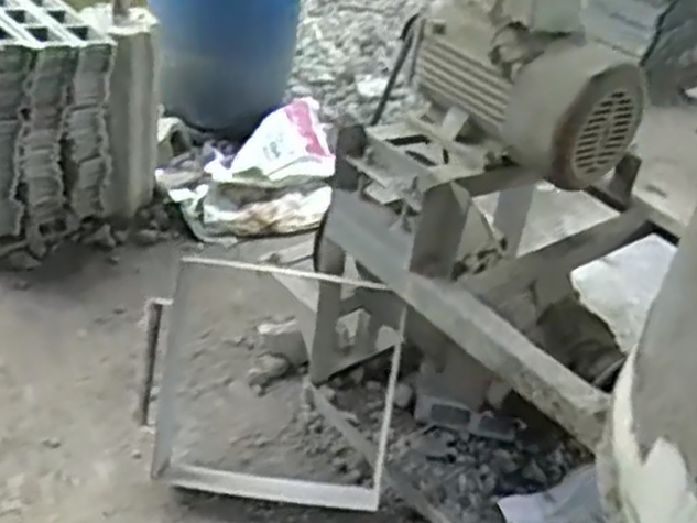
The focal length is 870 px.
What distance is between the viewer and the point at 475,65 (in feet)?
5.30

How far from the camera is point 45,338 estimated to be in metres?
2.20

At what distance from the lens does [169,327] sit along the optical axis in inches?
70.74

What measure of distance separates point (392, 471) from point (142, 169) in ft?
4.16

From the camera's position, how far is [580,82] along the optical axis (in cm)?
149.5

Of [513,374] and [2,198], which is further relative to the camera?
[2,198]

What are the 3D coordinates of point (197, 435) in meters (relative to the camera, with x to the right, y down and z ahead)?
(-0.334, 0.386, 1.934)

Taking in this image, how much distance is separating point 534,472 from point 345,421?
1.507 feet

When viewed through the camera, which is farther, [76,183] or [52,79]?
[76,183]

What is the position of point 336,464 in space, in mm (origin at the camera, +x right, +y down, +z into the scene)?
(-27, 461, 1958)

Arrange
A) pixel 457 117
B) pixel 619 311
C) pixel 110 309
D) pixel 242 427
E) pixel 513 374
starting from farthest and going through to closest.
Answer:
pixel 619 311 → pixel 110 309 → pixel 242 427 → pixel 457 117 → pixel 513 374

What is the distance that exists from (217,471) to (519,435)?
2.327ft

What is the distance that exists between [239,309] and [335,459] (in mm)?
731

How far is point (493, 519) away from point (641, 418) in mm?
796

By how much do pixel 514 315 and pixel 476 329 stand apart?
291mm

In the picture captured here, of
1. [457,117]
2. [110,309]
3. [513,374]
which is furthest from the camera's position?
[110,309]

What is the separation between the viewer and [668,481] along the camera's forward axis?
98.4cm

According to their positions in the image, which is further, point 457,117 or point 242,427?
point 242,427

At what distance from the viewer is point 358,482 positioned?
1.94 meters

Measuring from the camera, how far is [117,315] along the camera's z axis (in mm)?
2286

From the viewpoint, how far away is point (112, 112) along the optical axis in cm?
240.5

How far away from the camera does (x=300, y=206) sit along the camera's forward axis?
9.498 feet

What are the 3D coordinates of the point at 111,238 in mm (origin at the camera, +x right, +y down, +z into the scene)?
(-688, -66, 2584)
